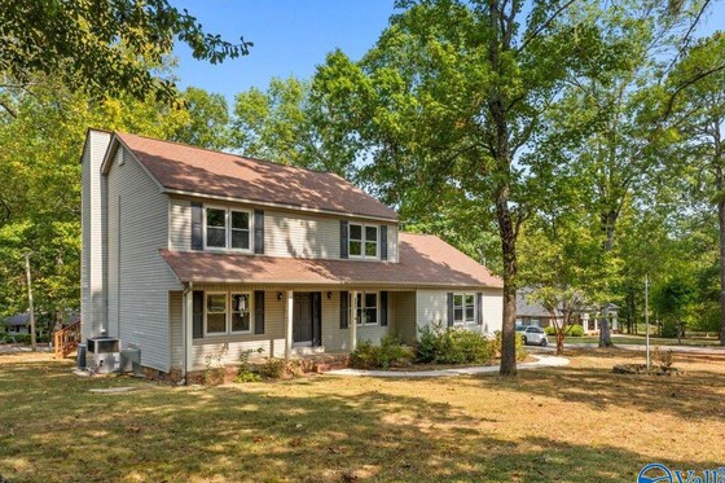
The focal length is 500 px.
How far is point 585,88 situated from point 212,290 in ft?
84.3

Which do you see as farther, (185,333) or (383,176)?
(383,176)

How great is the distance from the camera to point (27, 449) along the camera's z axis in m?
6.75

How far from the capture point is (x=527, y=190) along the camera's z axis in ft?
47.0

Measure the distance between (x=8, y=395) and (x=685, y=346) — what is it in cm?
3620

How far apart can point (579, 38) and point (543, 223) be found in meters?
5.51

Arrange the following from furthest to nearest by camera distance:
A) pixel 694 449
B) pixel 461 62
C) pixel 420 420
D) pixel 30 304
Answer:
pixel 30 304 > pixel 461 62 > pixel 420 420 > pixel 694 449

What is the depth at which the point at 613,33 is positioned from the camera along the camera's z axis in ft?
98.2

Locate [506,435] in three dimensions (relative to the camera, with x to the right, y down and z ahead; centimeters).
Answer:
(230, 309, 795)

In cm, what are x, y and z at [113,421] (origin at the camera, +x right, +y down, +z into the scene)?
(-437, 315, 868)

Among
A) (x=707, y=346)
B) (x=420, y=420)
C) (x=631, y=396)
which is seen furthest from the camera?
(x=707, y=346)

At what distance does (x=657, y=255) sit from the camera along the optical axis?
2858 cm

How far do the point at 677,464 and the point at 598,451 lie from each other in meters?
0.95

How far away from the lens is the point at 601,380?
1457cm

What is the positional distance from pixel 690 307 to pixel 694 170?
1446cm

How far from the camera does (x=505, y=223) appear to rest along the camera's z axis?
1513 centimetres

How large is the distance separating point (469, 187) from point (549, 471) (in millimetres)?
10483

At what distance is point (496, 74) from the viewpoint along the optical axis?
42.3ft

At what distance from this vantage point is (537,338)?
31.7 m

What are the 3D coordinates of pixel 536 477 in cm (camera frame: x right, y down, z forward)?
(206, 278, 591)

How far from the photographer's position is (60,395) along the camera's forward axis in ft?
37.4

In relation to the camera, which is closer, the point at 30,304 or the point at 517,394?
the point at 517,394
